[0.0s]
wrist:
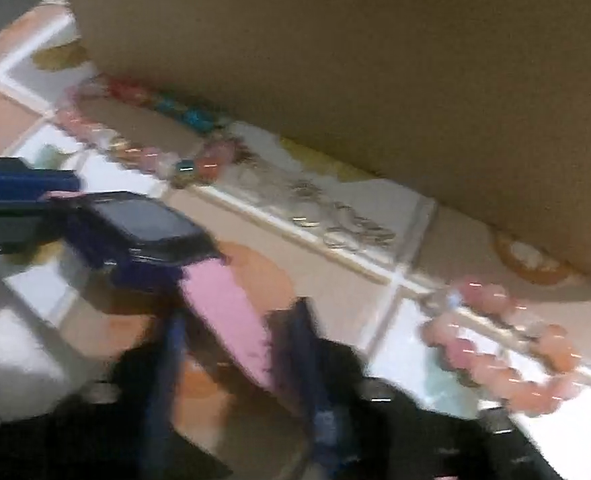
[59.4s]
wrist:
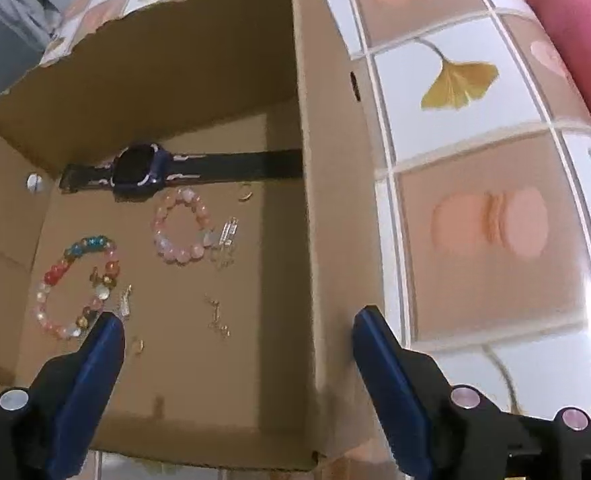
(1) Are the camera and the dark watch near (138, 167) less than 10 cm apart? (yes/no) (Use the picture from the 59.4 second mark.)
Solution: No
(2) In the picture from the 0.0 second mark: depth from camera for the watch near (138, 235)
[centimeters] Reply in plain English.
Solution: The distance from the camera to the watch near (138, 235) is 11.0 cm.
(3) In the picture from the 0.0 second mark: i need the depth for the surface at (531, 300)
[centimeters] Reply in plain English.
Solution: The camera sees the surface at (531, 300) at a depth of 13.1 cm.
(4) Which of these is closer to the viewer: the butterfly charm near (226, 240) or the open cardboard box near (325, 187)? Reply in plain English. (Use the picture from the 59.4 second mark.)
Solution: In the depth comparison of the butterfly charm near (226, 240) and the open cardboard box near (325, 187), the closer one is the open cardboard box.
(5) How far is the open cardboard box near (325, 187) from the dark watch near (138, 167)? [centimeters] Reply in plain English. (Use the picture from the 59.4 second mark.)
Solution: The straight-line distance between the open cardboard box near (325, 187) and the dark watch near (138, 167) is 19.3 cm.
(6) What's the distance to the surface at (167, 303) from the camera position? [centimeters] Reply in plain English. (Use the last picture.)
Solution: The camera sees the surface at (167, 303) at a depth of 24.5 cm.
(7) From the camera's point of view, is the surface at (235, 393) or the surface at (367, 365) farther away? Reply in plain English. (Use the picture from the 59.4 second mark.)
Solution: Between the surface at (367, 365) and the surface at (235, 393), the more distant from the lens is the surface at (235, 393).
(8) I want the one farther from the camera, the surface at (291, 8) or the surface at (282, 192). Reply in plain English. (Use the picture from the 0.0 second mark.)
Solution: Of the surface at (291, 8) and the surface at (282, 192), the more distant from the viewpoint is the surface at (282, 192).
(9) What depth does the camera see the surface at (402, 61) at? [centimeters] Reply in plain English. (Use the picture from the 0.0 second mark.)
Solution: The photo places the surface at (402, 61) at a depth of 11.8 cm.
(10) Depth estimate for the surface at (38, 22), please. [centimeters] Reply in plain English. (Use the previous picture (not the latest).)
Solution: The camera is separated from the surface at (38, 22) by 24.3 cm.
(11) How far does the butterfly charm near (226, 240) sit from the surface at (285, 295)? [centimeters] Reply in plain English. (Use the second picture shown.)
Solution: The segment joining the surface at (285, 295) and the butterfly charm near (226, 240) has a length of 5.3 cm.
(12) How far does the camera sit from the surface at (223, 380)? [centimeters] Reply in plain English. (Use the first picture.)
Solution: The distance between the lens and the surface at (223, 380) is 12.0 cm.
